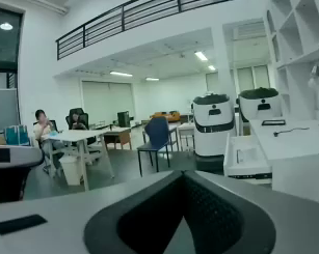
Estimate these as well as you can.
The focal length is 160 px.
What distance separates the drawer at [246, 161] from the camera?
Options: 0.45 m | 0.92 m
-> 0.92 m
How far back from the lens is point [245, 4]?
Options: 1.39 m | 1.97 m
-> 1.97 m
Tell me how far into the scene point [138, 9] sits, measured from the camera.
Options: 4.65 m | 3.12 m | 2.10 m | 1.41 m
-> 3.12 m
